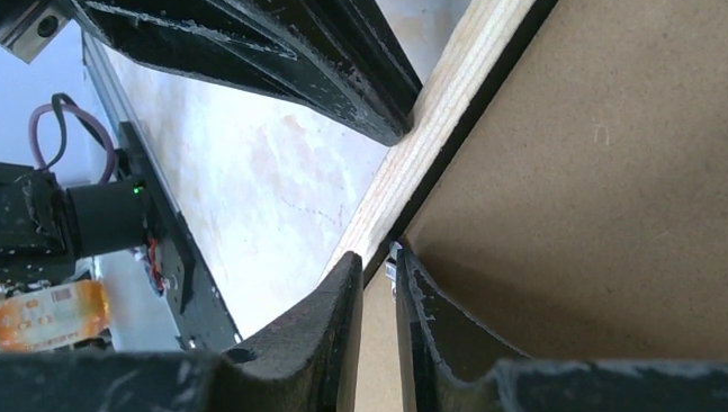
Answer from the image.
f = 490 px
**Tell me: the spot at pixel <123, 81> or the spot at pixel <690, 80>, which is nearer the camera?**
the spot at pixel <690, 80>

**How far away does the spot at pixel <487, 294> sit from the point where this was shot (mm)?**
roughly 128 millimetres

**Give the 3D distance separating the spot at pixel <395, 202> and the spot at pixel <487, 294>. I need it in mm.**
roughly 37 millimetres

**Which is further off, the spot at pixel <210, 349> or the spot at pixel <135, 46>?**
the spot at pixel <210, 349>

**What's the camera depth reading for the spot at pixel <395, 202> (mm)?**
roughly 143 millimetres

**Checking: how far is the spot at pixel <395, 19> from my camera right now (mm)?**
roughly 157 millimetres

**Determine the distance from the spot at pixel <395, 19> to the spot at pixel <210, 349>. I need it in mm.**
roughly 320 millimetres

